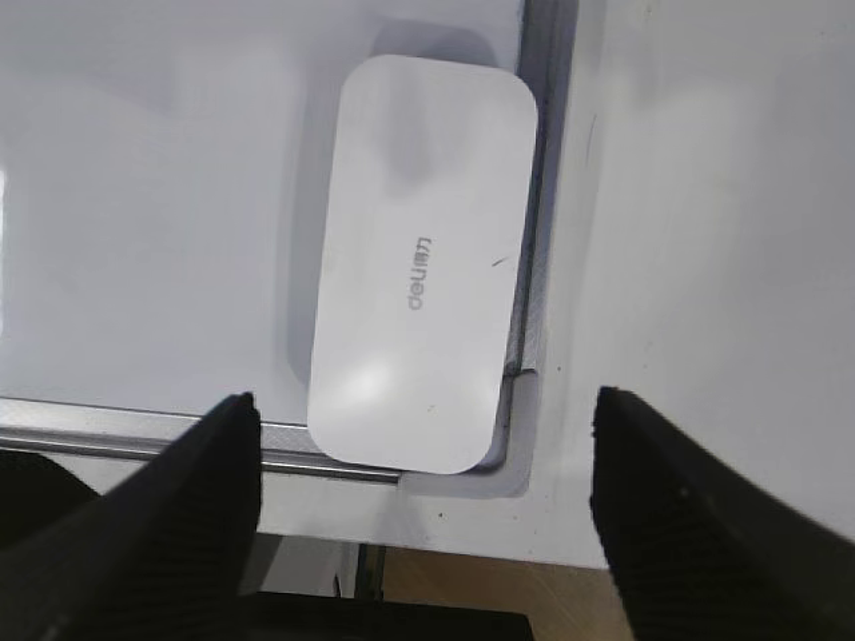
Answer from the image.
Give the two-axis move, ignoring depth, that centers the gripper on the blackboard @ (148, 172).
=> left by 9.6 centimeters / up by 1.6 centimeters
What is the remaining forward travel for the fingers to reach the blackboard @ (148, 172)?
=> about 13.6 centimeters
